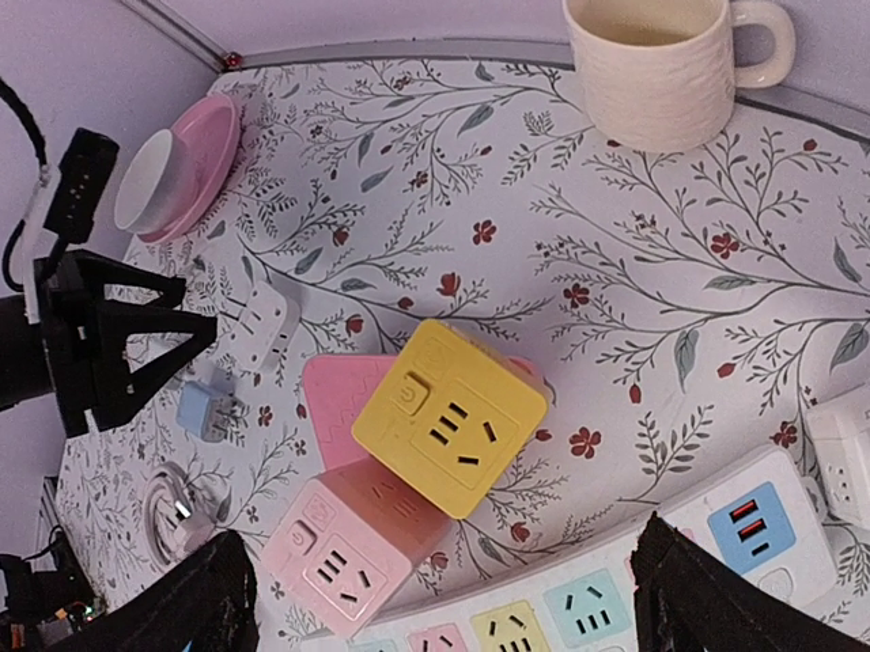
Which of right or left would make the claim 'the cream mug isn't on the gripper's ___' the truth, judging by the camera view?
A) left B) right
A

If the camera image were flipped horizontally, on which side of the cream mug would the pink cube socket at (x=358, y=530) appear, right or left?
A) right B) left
A

